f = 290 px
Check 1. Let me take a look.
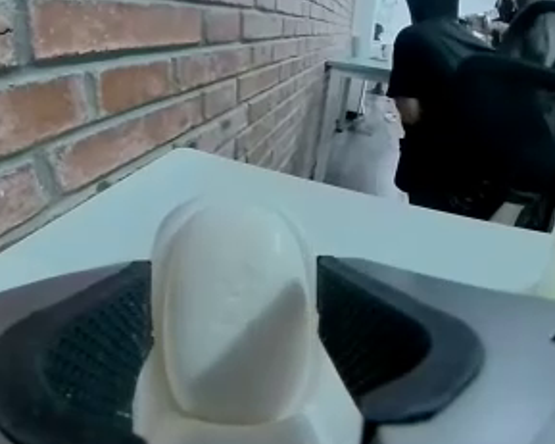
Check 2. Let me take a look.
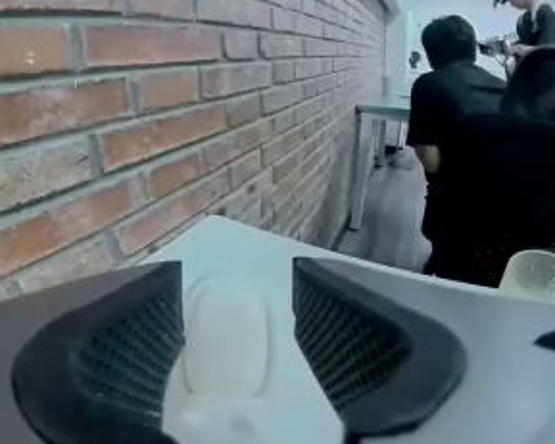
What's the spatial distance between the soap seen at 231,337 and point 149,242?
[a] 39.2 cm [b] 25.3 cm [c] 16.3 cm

[c] 16.3 cm

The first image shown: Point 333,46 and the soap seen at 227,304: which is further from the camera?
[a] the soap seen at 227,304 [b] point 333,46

[b] point 333,46

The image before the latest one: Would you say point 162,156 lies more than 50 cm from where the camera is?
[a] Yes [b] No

[b] No

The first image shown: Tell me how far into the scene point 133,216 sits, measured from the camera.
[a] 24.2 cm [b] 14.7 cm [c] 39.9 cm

[a] 24.2 cm

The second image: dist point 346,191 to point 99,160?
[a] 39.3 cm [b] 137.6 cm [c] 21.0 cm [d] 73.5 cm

[b] 137.6 cm

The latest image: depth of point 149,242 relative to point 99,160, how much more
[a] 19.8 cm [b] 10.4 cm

[b] 10.4 cm

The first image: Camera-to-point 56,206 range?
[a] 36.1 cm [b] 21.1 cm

[b] 21.1 cm

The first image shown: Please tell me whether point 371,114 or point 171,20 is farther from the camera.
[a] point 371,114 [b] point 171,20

[a] point 371,114

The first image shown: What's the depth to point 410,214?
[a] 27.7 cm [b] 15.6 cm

[a] 27.7 cm

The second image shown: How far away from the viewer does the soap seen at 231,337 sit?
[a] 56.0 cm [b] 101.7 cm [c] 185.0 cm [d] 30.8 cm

[d] 30.8 cm

